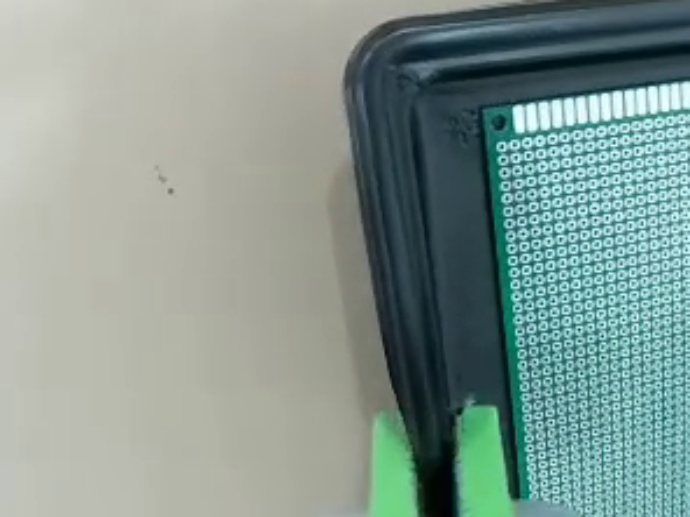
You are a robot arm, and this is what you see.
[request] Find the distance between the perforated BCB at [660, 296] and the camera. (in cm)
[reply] 15.5 centimetres.
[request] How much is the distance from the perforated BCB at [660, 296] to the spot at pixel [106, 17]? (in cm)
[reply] 11.4 centimetres.
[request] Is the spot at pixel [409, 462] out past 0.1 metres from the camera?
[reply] Yes.
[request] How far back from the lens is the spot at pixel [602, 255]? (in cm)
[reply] 15.1 centimetres.
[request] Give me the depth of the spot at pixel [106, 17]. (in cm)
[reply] 13.5 centimetres.
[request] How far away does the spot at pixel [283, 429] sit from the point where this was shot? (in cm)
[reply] 16.1 centimetres.
